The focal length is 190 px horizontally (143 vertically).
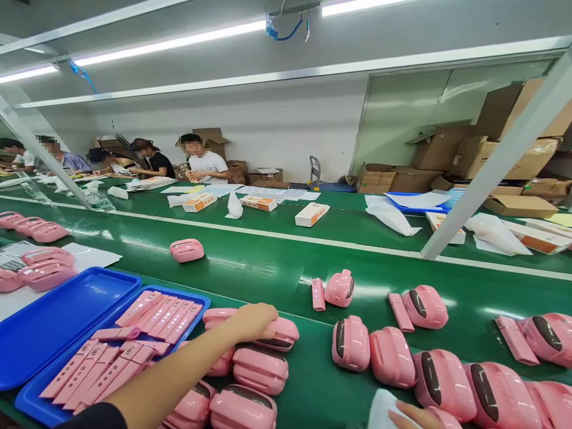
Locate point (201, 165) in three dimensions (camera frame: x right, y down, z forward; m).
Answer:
(-0.902, -0.691, 1.950)

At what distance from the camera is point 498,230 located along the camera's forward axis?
0.952 meters

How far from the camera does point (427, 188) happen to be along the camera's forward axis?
2.789 m

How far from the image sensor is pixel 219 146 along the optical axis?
3115mm

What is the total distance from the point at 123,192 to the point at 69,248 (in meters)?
0.845

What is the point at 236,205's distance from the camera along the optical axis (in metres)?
1.144

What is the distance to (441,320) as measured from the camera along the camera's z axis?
0.482m

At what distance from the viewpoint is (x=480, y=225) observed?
978mm

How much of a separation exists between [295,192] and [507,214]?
1307 mm

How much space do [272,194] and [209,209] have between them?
0.478 metres

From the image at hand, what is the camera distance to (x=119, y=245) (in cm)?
86.6

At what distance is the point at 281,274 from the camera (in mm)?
677

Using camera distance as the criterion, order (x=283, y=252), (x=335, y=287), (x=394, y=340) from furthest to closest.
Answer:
1. (x=283, y=252)
2. (x=335, y=287)
3. (x=394, y=340)

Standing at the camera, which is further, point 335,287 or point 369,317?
point 369,317

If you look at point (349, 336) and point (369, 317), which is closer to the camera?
point (349, 336)

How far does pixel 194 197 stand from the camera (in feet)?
4.004

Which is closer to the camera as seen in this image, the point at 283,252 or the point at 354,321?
the point at 354,321

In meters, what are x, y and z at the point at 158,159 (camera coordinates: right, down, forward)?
(-1.471, -0.841, 2.080)

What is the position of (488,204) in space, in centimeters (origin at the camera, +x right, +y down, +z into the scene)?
(125.8, -8.6, 123.1)

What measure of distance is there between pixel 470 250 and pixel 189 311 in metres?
1.148

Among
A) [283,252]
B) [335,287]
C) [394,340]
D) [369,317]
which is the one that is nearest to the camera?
[394,340]

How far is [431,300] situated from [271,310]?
42.6 centimetres

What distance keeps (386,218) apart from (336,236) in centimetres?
30.6
